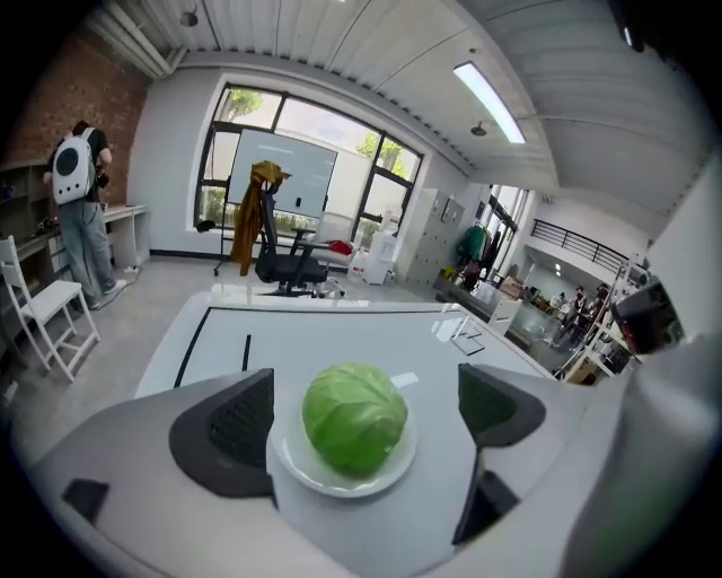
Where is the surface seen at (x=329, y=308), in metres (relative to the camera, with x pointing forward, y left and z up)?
(0.340, 0.068, -0.040)

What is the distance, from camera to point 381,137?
7.647 feet

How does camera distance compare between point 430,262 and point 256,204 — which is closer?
point 256,204

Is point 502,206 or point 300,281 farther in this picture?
point 502,206

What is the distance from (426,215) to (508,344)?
277.0cm

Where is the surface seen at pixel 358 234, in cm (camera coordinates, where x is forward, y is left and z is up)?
(305.1, 9.7, 100.6)

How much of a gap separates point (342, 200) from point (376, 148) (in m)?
1.099

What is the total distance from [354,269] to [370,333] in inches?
93.32

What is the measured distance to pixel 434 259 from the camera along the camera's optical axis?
3.184m

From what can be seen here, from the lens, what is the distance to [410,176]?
115.65 inches

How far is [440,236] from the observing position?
9.791 ft

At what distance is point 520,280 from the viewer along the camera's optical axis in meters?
5.049

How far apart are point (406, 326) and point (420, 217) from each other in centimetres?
294.8

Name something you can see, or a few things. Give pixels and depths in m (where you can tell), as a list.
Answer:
- office chair [288,265]: 1.301 m
- cabbage [355,414]
- backpack [79,192]

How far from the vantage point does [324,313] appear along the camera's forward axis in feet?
1.048

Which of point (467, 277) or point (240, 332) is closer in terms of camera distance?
point (240, 332)

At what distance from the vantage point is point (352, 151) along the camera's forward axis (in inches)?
92.64

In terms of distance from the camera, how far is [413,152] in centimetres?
267.6
